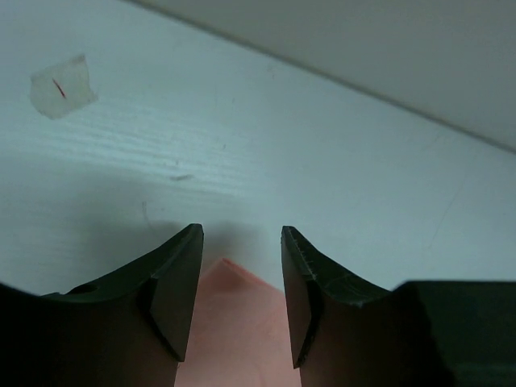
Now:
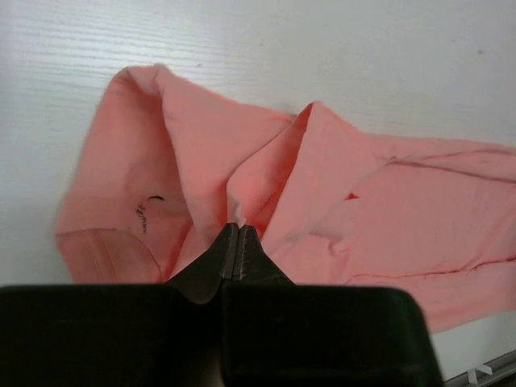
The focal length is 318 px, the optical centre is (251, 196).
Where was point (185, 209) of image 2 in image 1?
out of view
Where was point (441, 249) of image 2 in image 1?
out of view
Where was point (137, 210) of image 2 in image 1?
out of view
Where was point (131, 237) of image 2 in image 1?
out of view
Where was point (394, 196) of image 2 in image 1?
out of view
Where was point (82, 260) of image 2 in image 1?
out of view
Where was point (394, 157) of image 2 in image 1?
out of view
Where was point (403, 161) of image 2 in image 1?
out of view
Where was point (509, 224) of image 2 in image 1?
out of view
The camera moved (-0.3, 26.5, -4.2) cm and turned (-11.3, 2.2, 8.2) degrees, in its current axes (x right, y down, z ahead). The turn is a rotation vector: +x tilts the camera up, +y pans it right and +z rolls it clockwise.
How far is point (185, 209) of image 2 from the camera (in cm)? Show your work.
Match in image 1: out of view, so can't triangulate
Depth ≈ 24.4 cm
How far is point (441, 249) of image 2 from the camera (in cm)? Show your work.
Match in image 1: out of view, so can't triangulate
Depth ≈ 41.2 cm
